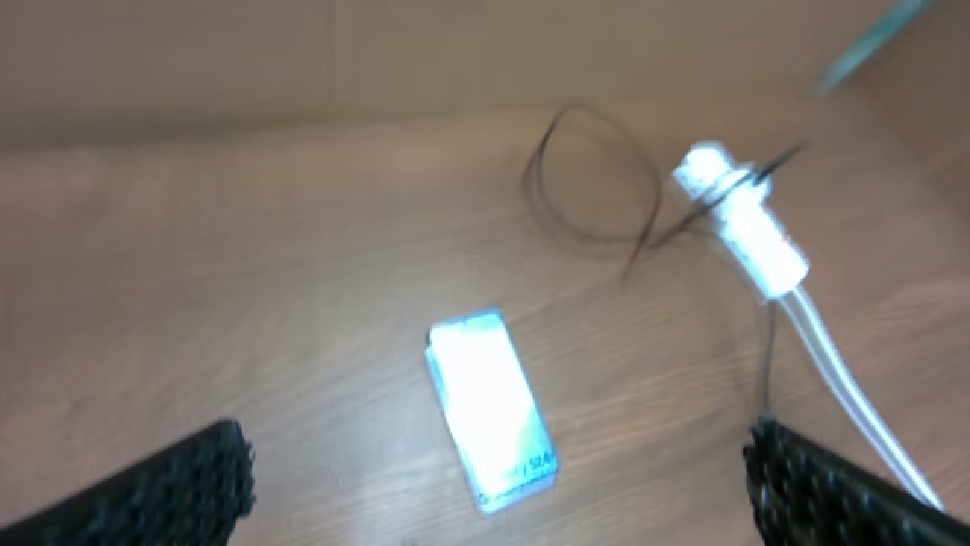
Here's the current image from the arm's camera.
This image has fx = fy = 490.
The width of the phone at (500,434) is 8.2 cm.
A ruler laid along the phone at (500,434) would read about 16.8 cm.
